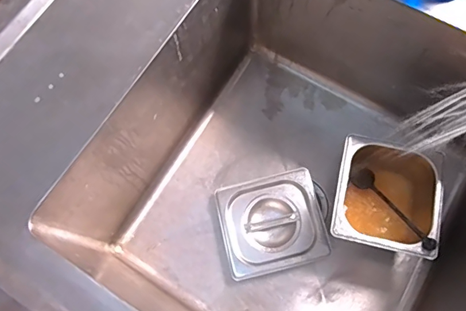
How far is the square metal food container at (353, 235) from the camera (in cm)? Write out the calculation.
Edge pixels: (336, 183), (442, 209)
Real size ≈ 18.7 cm
Size in pixels = √((442 − 336)² + (209 − 183)²) = 109 px
Focal length ≈ 420 px
Distance from the camera = focal length × real size / size in pixels = 420 × 18.7 / 109 = 72.1 cm
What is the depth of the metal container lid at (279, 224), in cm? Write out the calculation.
Edge pixels: (221, 238), (322, 212)
Real size ≈ 19.2 cm
Size in pixels = √((322 − 221)² + (238 − 212)²) = 104 px
Distance from the camera = focal length × real size / size in pixels = 420 × 19.2 / 104 = 77.5 cm
